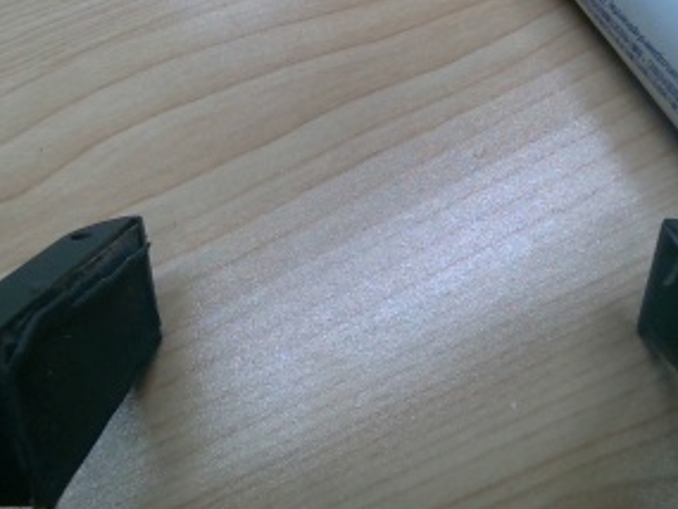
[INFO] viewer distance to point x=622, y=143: 0.11m
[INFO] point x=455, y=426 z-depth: 0.09m
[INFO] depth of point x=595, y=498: 0.09m
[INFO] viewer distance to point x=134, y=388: 0.10m
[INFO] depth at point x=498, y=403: 0.09m
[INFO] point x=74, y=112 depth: 0.12m
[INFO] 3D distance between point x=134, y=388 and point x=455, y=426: 0.06m
